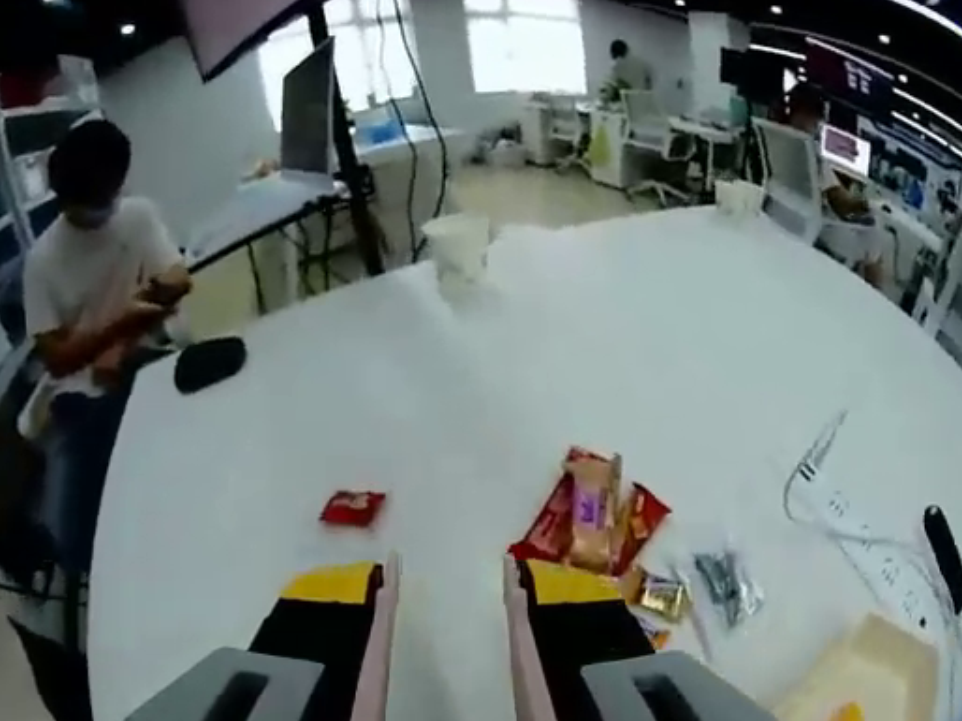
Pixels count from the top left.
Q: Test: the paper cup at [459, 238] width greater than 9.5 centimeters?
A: Nope.
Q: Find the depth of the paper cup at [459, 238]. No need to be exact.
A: 40 centimeters.
